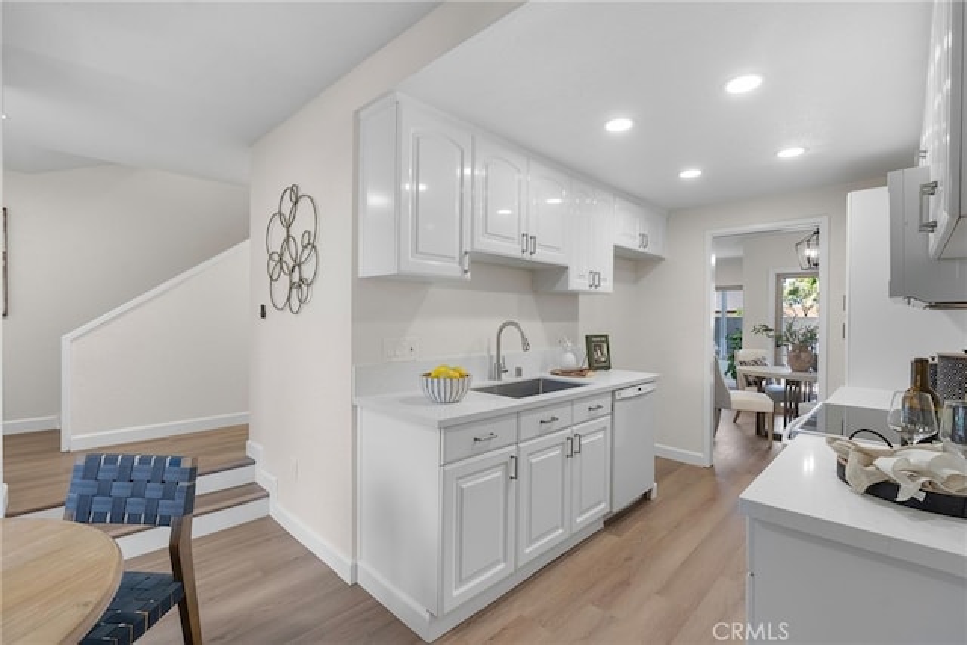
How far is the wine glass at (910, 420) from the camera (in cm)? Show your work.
Edge pixels: (912, 389), (912, 444)
Actual size ~ 16.7 cm
Size in the image = 444 - 389 = 55 px
Focal length ~ 440 px
Depth = focal length * actual size / size in the image = 440 * 16.7 / 55 = 133.6 cm
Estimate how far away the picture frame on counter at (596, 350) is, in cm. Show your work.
Edge pixels: (598, 334), (598, 370)
Actual size ~ 28.7 cm
Size in the image = 370 - 334 = 36 px
Depth = focal length * actual size / size in the image = 440 * 28.7 / 36 = 350.8 cm
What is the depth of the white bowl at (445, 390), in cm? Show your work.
Edge pixels: (420, 386), (469, 388)
Actual size ~ 22.8 cm
Size in the image = sqrt((469 - 420)**2 + (388 - 386)**2) = 49 px
Depth = focal length * actual size / size in the image = 440 * 22.8 / 49 = 204.7 cm
